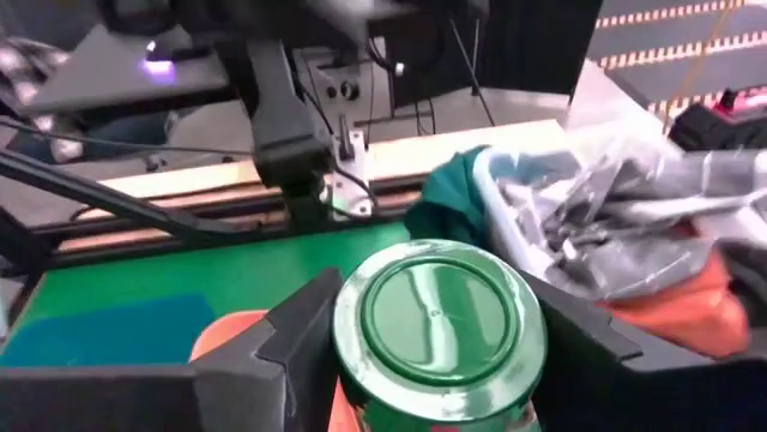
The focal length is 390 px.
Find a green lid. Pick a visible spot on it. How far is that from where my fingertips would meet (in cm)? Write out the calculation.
Where the fingertips would meet: pixel (423, 284), depth ≈ 10.9 cm
Green lid: pixel (438, 316), depth ≈ 8.6 cm
Forward = object depth - fingertip depth = 8.6 - 10.9 = -2.3 cm
Right of the fingertips ≈ 0.1 cm
Down from the fingertips ≈ 0.3 cm
Straight-line distance = √(forward² + right² + down²) = √((-2.3)² + 0.1² + 0.3²) = 2.3 cm
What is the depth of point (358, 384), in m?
0.08
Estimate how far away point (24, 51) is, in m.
1.29
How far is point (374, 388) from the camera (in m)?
0.08
